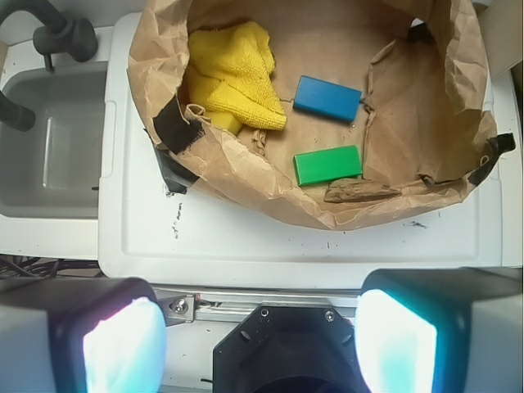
For grasp planning: is the width of the green block at (328, 164) more than 2cm? Format: JSON
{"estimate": true}
Which way in the image, up or down, should the robot move the green block at (328, 164) to put it at the blue block at (328, 98)? Format: JSON
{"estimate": "up"}
With the gripper camera view in mind, would the blue block at (328, 98) be narrower than 6.9cm? Format: JSON
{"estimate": true}
